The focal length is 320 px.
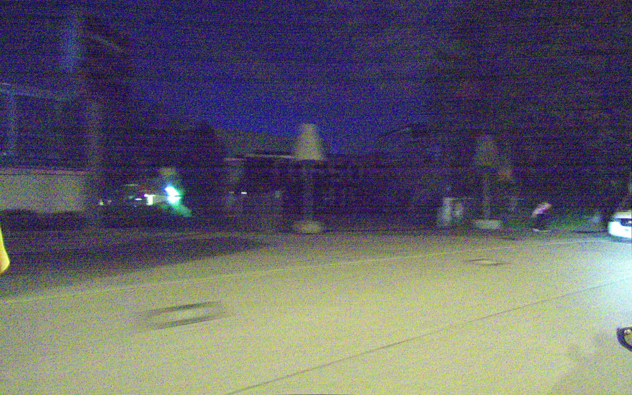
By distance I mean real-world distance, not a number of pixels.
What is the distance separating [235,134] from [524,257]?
63.5 m

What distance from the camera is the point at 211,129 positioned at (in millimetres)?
52705

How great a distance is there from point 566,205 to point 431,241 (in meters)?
15.3

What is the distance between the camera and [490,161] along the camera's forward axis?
1810 centimetres

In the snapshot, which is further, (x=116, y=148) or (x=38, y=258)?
(x=116, y=148)

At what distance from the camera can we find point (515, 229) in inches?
672

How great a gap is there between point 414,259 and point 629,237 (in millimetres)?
14051

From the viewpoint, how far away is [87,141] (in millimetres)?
18021

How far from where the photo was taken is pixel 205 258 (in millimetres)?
8260

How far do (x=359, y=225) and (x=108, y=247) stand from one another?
45.1 ft

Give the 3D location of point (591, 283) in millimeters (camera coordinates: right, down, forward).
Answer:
(5194, 1520, 6158)

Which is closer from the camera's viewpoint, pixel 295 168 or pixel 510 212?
pixel 510 212

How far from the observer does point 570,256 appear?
9.27 meters

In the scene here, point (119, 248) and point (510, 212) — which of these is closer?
point (119, 248)

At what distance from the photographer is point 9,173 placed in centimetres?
1511

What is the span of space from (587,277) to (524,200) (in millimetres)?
16529

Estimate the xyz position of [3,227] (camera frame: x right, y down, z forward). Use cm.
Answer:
(-1375, 118, 1415)

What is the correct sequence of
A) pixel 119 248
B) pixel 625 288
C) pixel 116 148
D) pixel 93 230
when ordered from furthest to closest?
1. pixel 116 148
2. pixel 93 230
3. pixel 119 248
4. pixel 625 288

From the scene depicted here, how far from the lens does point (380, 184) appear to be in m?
42.8

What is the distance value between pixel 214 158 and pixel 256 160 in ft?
18.2

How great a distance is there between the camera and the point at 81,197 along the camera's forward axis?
16780 mm

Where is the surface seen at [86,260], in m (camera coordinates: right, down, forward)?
(-5.90, 1.47, 8.23)

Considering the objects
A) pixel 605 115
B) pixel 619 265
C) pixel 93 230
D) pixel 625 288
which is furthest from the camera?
pixel 605 115
